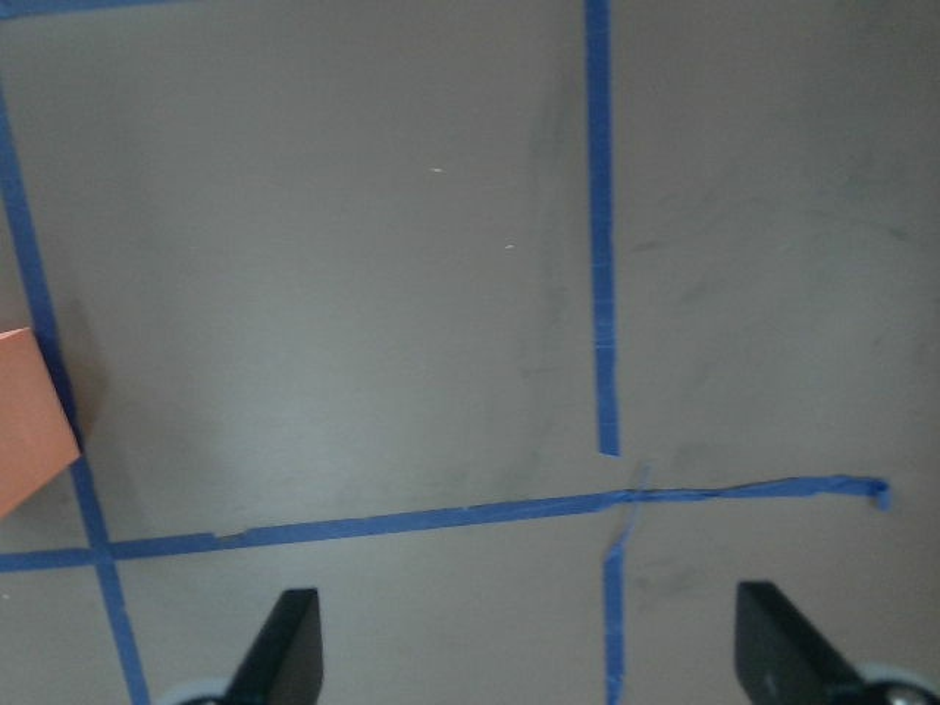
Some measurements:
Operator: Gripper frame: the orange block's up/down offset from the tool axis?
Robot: up: 0.9 cm
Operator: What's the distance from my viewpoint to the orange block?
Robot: roughly 28.3 cm
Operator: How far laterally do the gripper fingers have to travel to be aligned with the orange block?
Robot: left: 19.5 cm
